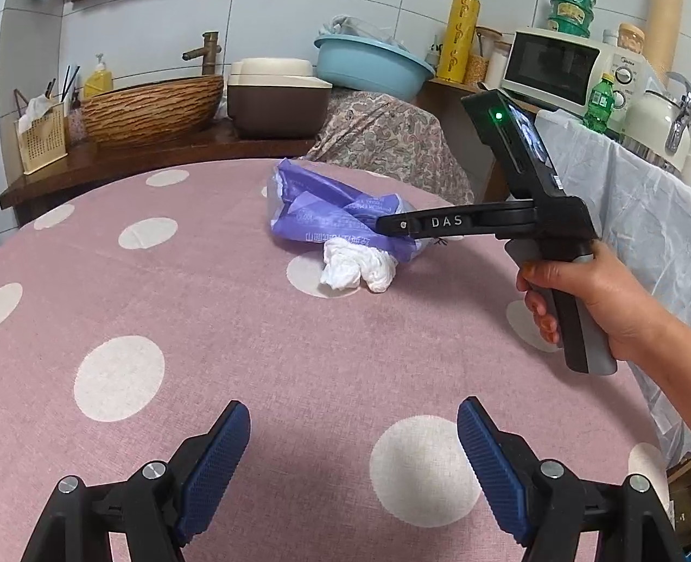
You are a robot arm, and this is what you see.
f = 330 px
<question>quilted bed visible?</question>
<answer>Nope.</answer>
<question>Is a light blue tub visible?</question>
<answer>Yep.</answer>
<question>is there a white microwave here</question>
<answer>Yep.</answer>
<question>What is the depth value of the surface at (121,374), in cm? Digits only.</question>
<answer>17</answer>
